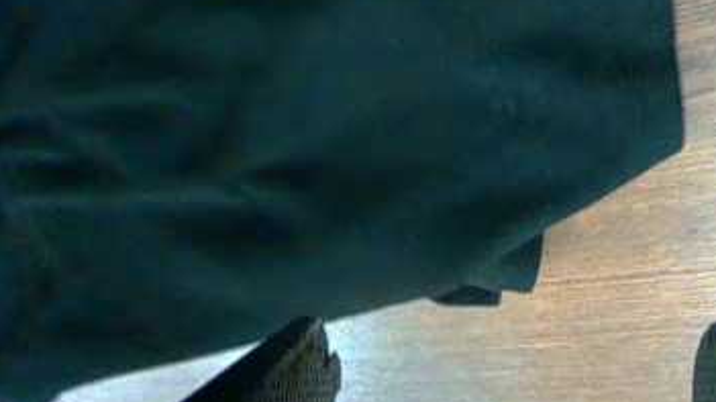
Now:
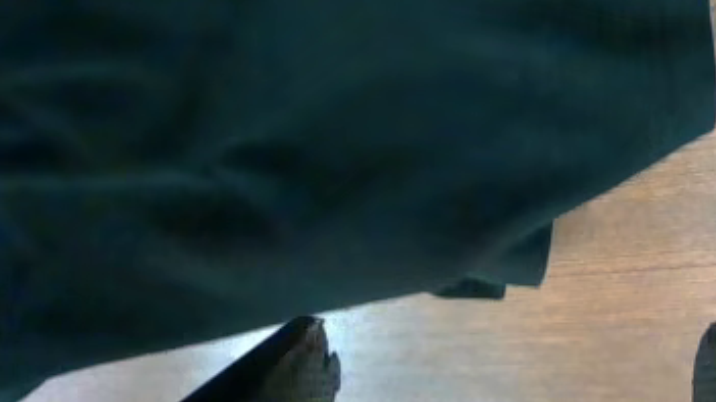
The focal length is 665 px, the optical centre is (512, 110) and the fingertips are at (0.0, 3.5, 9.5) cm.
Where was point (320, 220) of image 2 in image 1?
[336, 231]
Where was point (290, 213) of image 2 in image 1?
[308, 225]
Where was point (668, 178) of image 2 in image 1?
[643, 193]
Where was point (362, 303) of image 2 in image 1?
[369, 310]
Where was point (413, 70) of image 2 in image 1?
[422, 98]
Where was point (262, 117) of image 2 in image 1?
[288, 142]
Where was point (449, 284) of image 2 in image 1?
[451, 291]
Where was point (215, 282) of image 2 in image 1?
[233, 291]
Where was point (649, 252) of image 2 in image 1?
[628, 261]
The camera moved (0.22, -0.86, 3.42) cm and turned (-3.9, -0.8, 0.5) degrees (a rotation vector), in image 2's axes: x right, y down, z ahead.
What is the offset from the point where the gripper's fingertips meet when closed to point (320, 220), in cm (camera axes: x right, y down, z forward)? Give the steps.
Match in image 1: (336, 231)
Lens distortion: small
Without the rotation = (336, 231) rotated by (3.9, 0.8, -0.5) degrees = (348, 186)
Parallax in y = 186 - 220 = -34 px
Pixels from centre = 186 - 110 = 76 px
Depth = (focal length × move down - pixels from centre × move ahead) / parallax = (665 × (-0.86) - 76 × 3.42) / (-34) = (-571.9 - 259.92) / (-34) = -831.82 / (-34) = 24.5 cm
Right of the camera = (x - centre x) × depth / focal length = (320 - 512) × 24.5 / 665 = -7.1 cm
Down from the camera = (y - centre y) × depth / focal length = (220 - 110) × 24.5 / 665 = 4.1 cm
Offset = (right, down, depth) - fingertips = (-7.1, 4.1, 24.5) - (0.0, 3.5, 9.5) = (-7.1, 0.6, 15.0) cm
Would the fingertips close on that exact spot? no
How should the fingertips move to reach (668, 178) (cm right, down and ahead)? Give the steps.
Match in image 1: (643, 193)
Lens distortion: small
Without the rotation = (643, 193) rotated by (3.9, 0.8, -0.5) degrees = (652, 146)
Parallax in y = 146 - 178 = -32 px
Pixels from centre = 146 - 110 = 36 px
Depth = (focal length × move down - pixels from centre × move ahead) / parallax = (665 × (-0.86) - 36 × 3.42) / (-32) = (-571.9 - 123.12) / (-32) = -695.02 / (-32) = 21.7 cm
Right of the camera = (x - centre x) × depth / focal length = (668 - 512) × 21.7 / 665 = 5.1 cm
Down from the camera = (y - centre y) × depth / focal length = (178 - 110) × 21.7 / 665 = 2.2 cm
Offset = (right, down, depth) - fingertips = (5.1, 2.2, 21.7) - (0.0, 3.5, 9.5) = (5.1, -1.3, 12.2) cm
Would the fingertips close on that exact spot? no
